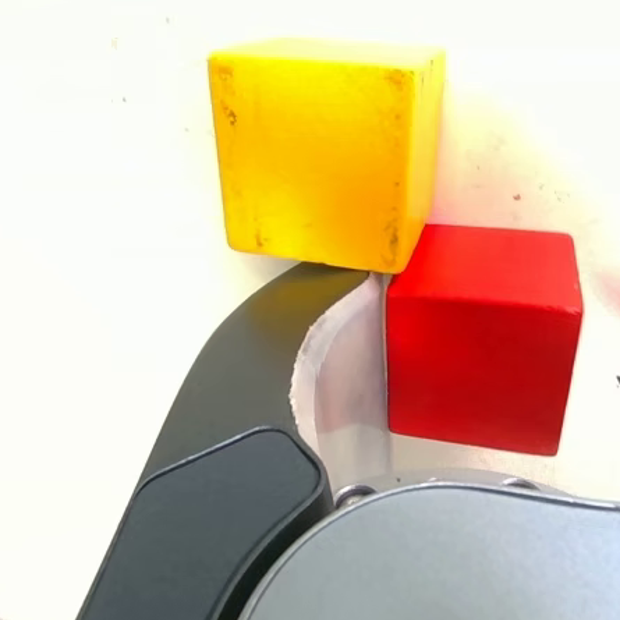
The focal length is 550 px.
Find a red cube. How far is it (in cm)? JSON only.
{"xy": [485, 304], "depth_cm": 10.7}
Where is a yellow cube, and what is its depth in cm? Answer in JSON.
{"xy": [328, 127], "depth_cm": 10.2}
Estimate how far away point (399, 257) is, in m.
0.111
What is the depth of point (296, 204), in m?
0.111
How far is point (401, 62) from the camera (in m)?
0.099
